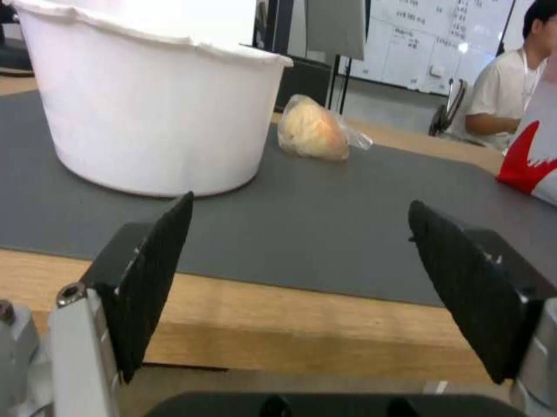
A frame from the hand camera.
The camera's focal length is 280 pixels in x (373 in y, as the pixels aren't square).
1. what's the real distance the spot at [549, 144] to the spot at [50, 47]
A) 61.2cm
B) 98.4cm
A)
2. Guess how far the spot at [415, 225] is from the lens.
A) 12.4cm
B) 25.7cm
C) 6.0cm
A)
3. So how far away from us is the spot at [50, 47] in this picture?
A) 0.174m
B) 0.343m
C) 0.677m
A)
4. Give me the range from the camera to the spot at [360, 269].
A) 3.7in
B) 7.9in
B)
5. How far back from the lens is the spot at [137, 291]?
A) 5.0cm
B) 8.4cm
B)
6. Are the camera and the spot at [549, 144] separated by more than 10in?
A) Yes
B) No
A)
